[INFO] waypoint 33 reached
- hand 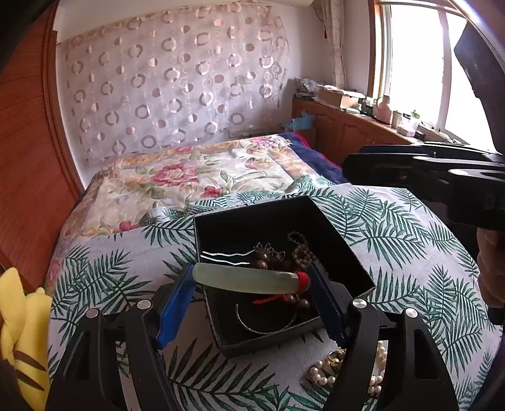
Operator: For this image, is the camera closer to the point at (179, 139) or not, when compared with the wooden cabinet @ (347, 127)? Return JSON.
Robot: {"estimate": false}
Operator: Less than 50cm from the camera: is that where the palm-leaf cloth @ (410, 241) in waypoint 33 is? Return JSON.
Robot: {"estimate": true}
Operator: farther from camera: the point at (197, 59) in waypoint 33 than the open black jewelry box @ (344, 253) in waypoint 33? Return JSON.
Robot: {"estimate": true}
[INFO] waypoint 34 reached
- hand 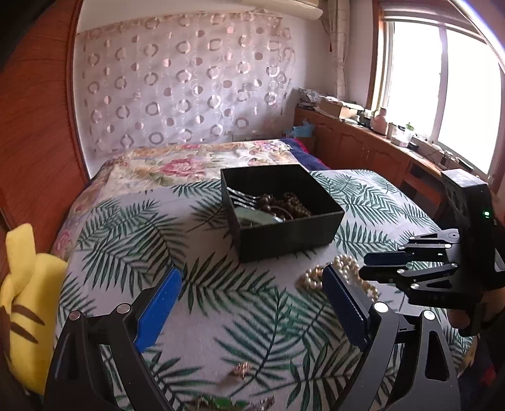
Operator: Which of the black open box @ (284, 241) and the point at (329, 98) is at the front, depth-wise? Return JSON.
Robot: {"estimate": "black open box @ (284, 241)"}
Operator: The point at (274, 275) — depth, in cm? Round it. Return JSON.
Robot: {"estimate_cm": 21}
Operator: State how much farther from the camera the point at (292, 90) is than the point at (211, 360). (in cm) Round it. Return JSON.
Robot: {"estimate_cm": 175}
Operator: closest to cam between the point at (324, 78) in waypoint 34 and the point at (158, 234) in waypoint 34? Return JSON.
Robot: {"estimate": "point at (158, 234) in waypoint 34"}
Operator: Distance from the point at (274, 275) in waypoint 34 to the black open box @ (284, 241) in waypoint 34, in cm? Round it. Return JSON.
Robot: {"estimate_cm": 4}
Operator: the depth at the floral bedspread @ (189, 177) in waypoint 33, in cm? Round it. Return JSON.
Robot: {"estimate_cm": 92}
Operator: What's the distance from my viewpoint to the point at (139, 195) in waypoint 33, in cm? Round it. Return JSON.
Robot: {"estimate_cm": 81}
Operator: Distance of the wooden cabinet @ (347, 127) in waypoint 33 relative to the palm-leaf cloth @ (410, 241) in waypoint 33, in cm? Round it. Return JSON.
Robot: {"estimate_cm": 146}
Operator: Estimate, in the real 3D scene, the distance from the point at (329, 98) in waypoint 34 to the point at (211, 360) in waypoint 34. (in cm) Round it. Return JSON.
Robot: {"estimate_cm": 205}
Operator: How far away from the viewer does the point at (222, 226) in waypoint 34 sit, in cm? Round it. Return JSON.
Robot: {"estimate_cm": 26}
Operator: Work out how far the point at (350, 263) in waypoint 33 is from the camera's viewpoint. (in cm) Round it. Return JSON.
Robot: {"estimate_cm": 15}
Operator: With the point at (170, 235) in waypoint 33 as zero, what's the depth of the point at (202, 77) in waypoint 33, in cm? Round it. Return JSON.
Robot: {"estimate_cm": 122}
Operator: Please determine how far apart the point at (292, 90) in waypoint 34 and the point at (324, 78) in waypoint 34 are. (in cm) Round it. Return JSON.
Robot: {"estimate_cm": 48}
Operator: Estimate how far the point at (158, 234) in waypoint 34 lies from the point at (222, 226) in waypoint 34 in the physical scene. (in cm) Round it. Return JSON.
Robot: {"estimate_cm": 9}
